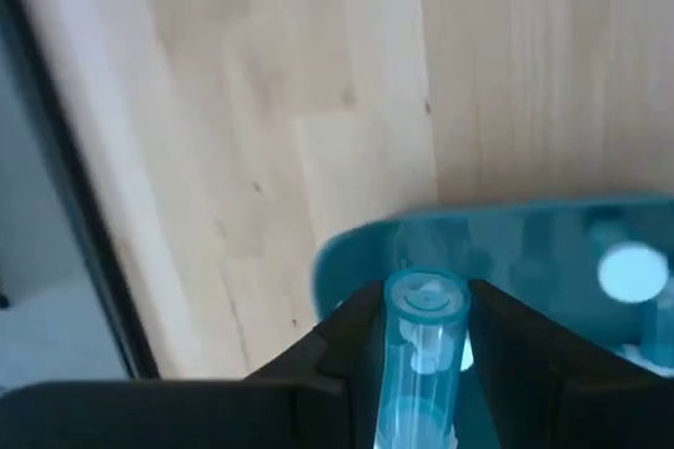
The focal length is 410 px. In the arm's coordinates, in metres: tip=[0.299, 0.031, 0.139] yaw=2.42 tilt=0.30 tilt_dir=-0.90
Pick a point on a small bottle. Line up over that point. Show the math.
Small bottle: pixel (428, 303)
Going straight down, the gripper lands at: (428, 298)
Offset right in the image ≈ 0.003 m
Offset up in the image ≈ 0.005 m
Image right, in the arm's axes = (cos(yaw), sin(yaw)) = (cos(2.42), sin(2.42)) = (-0.751, 0.661)
Image up, in the arm's axes = (-sin(yaw), cos(yaw)) = (-0.661, -0.751)
Move = offset right × image right + offset up × image up = 0.003 × (-0.751, 0.661) + 0.005 × (-0.661, -0.751) = (-0.006, -0.002) m
Target = tip + move = (0.299, 0.031) + (-0.006, -0.002) = (0.293, 0.029) m
Distance to move = √((-0.006)² + (-0.002)²) = 0.006 m
Lined up to begin with (within 0.02 m)? 0.006 < 0.02, so yes
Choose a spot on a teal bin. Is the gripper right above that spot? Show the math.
Teal bin: pixel (526, 247)
Going straight down, the gripper lands at: (428, 298)
Offset right in the image ≈ 0.030 m
Offset up in the image ≈ -0.034 m (measured parallel to the ground, though from here the point appears above the landing spot)
Image right, in the arm's axes = (cos(yaw), sin(yaw)) = (cos(2.42), sin(2.42)) = (-0.751, 0.661)
Image up, in the arm's axes = (-sin(yaw), cos(yaw)) = (-0.661, -0.751)
Move = offset right × image right + offset up × image up = 0.030 × (-0.751, 0.661) + (-0.034) × (-0.661, -0.751) = (0.000, 0.045) m
Target = tip + move = (0.299, 0.031) + (0.000, 0.045) = (0.299, 0.076) m
Distance to move = √(0.000² + 0.045²) = 0.045 m
Lined up (within 0.02 m)? 0.045 ≥ 0.02, so no
